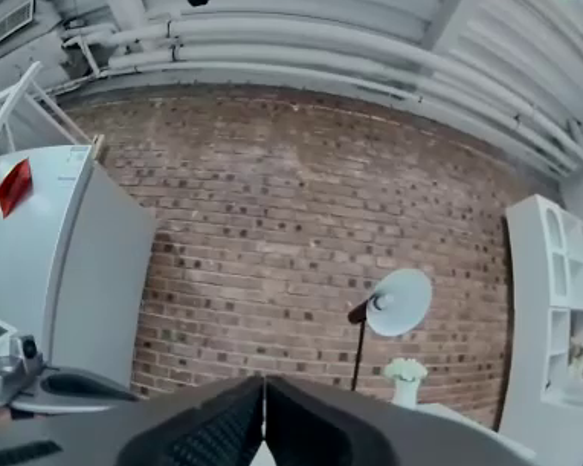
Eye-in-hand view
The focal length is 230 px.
Question: Is it the point at (373, 280) or the shade at (400, 300) that's closer to the camera?
Answer: shade at (400, 300)

Question: Is it the point at (248, 292) or the point at (229, 66) that's closer to the camera?
Answer: point at (248, 292)

Question: Is it the point at (153, 185) or the point at (411, 384) that's closer to the camera?
Answer: point at (411, 384)

Question: What's the camera's distance to the point at (167, 179) (inches)? Number only.
Answer: 44.0

